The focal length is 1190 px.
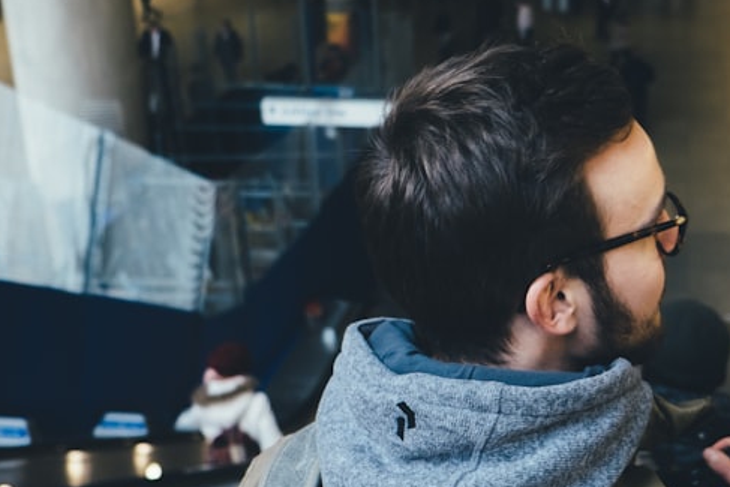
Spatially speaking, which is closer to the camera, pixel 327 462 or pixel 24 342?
pixel 327 462

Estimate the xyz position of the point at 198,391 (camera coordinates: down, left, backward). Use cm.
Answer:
(72, 80, -598)

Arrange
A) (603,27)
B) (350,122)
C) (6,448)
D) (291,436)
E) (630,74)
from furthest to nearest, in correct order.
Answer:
1. (603,27)
2. (630,74)
3. (350,122)
4. (6,448)
5. (291,436)

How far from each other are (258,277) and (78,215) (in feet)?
5.64

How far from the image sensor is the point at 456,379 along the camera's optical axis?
1.22 meters

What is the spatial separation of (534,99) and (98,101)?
9.94 meters

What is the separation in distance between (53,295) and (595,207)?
6.95 m

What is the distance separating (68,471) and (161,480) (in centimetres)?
109

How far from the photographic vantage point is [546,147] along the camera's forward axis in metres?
1.24

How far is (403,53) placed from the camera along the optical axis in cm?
1457

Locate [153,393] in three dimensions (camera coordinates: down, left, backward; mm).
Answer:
(1019, 1427, -8474)

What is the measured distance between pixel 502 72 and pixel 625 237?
23cm

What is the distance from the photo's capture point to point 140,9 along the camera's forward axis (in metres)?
24.7

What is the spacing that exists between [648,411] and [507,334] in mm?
177

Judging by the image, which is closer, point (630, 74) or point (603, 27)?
point (630, 74)

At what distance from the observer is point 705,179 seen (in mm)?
14107

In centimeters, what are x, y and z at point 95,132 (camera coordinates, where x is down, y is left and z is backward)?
(-80, 191, -882)

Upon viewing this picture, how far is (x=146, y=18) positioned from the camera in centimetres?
2172

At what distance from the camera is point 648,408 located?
1268 millimetres

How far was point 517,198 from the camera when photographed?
4.11 ft

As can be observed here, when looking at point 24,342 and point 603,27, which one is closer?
point 24,342

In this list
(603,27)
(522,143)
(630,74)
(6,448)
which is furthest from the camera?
(603,27)

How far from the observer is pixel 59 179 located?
8542 millimetres
